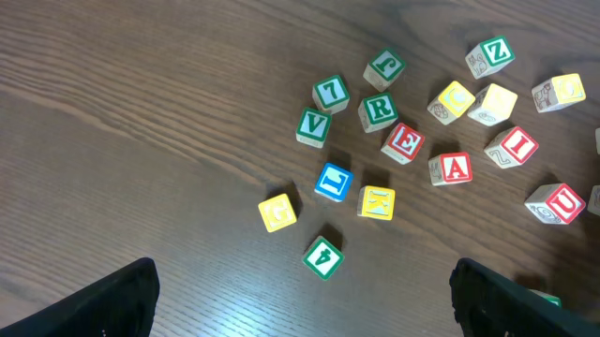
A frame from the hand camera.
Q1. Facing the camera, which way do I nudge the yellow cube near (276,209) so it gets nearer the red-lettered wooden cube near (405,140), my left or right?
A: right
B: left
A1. B: left

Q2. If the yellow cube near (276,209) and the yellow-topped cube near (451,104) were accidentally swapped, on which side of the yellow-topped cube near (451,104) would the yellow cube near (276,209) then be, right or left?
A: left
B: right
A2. B: right

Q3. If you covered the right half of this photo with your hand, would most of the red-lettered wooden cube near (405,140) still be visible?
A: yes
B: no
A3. B: no

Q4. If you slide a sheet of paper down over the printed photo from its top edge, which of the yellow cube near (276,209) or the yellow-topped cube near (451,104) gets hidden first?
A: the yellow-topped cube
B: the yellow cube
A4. A: the yellow-topped cube

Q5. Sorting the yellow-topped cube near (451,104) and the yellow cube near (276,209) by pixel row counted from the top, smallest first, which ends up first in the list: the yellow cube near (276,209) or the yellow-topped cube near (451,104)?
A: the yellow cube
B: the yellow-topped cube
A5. B: the yellow-topped cube

